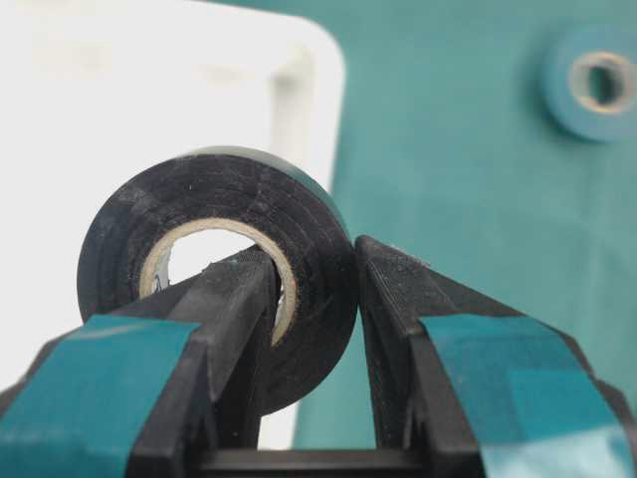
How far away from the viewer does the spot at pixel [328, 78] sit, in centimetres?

Approximately 36.8 centimetres

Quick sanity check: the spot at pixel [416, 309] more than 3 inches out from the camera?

Yes

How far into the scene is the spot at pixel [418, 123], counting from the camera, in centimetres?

Approximately 40.9 centimetres

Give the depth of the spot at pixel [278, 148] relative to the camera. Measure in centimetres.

Approximately 40.9 centimetres

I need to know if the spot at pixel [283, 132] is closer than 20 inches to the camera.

Yes

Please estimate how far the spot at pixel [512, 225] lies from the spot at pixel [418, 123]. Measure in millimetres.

Approximately 89 millimetres

